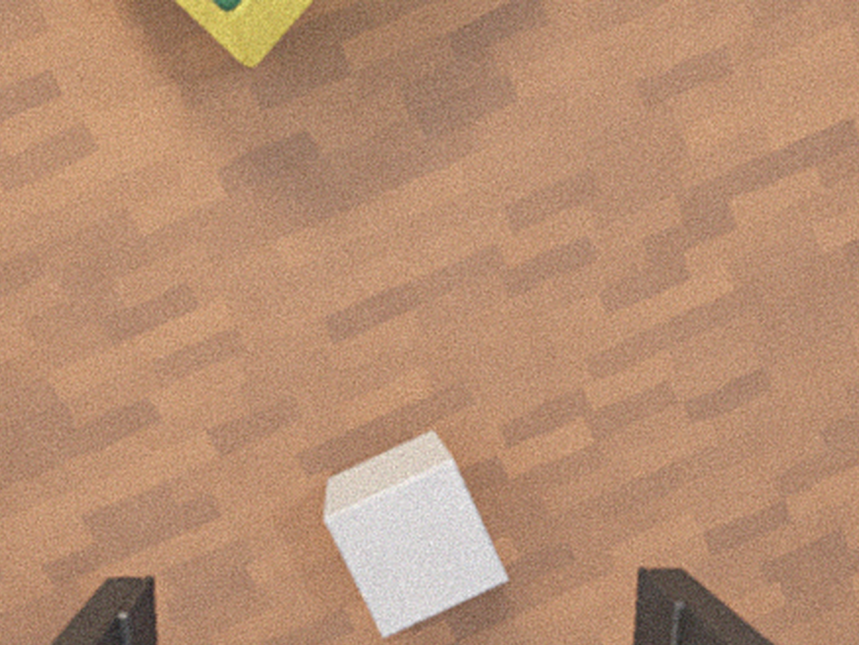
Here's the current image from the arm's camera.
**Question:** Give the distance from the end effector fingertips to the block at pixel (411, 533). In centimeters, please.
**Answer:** 2.6

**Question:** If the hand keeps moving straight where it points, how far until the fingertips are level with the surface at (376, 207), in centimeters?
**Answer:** 6.1

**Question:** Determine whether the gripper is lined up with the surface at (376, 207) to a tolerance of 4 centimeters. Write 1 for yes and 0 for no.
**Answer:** 0

